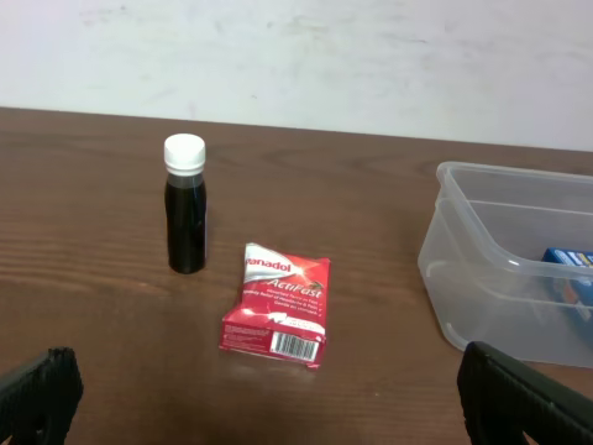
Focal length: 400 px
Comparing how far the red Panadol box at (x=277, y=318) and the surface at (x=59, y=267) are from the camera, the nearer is the red Panadol box at (x=277, y=318).
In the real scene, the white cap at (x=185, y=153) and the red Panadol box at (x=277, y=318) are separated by 5.2 inches, point to point.
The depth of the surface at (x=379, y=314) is 13.1 inches.
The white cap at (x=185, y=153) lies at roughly 11.0 inches from the camera.
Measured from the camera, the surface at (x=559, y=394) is 2.8 inches away.
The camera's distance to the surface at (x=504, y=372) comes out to 3.2 inches.
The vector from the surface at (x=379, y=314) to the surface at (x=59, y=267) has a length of 10.4 inches.
